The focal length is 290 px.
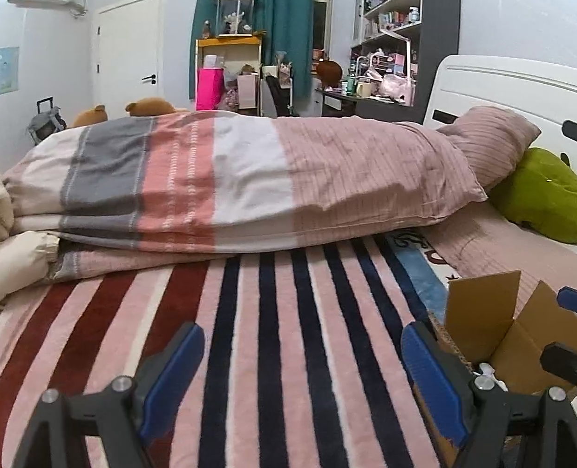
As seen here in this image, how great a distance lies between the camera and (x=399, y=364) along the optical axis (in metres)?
0.360

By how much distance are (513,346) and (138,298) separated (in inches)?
24.00

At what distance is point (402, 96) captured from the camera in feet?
4.623

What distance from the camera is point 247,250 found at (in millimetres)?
560

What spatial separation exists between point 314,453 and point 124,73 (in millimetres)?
3476

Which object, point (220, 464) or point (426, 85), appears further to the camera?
point (426, 85)

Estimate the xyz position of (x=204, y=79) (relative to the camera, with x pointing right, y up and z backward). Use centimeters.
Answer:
(-76.8, 139.5, -223.6)

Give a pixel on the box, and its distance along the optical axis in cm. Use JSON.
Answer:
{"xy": [491, 328], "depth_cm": 28.7}

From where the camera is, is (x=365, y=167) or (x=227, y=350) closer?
(x=227, y=350)

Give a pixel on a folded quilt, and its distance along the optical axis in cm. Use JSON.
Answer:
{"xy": [235, 183], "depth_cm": 56.4}

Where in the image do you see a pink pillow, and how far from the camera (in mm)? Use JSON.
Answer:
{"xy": [491, 142], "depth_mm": 522}

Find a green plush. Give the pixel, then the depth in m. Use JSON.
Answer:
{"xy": [547, 197], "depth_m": 0.475}

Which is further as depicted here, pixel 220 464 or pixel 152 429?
pixel 220 464

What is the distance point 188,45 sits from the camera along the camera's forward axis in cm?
234.6

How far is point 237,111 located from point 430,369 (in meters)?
2.667

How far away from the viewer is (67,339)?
346mm

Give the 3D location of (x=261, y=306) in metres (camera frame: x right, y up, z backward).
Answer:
(-0.046, -0.122, -0.468)

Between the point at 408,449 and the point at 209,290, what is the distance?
0.410m

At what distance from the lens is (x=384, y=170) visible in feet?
1.874

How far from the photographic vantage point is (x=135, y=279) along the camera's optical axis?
50.2 cm

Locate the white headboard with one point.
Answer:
(561, 118)

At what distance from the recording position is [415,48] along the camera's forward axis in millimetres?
1354
